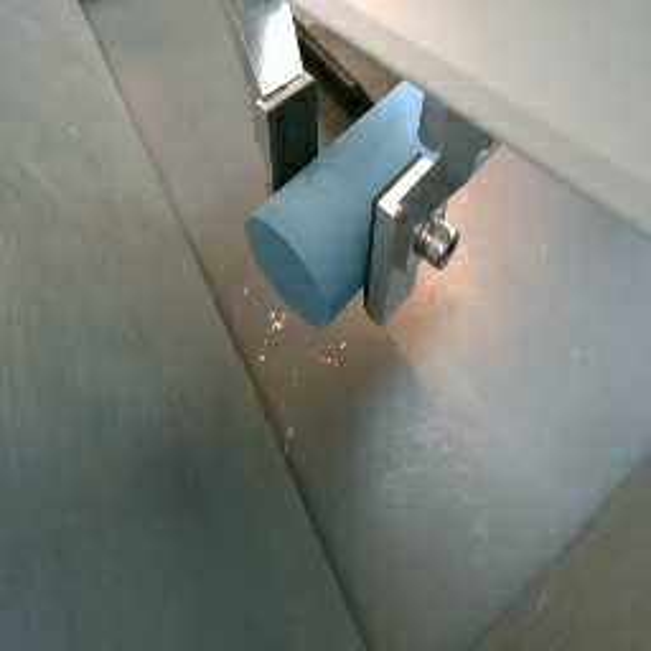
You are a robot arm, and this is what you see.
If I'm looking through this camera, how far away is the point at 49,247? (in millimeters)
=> In camera coordinates, the point at 49,247 has a depth of 150 millimeters.
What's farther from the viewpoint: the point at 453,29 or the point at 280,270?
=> Seen from the camera, of the point at 453,29 and the point at 280,270 the further one is the point at 280,270.
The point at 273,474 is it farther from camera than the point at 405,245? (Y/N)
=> Y.
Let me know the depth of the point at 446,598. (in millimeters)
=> The point at 446,598 appears at a camera distance of 147 millimeters.
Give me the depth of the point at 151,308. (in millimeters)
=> The depth of the point at 151,308 is 166 millimeters.
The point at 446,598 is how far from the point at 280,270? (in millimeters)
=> The vector from the point at 280,270 to the point at 446,598 has a length of 110 millimeters.
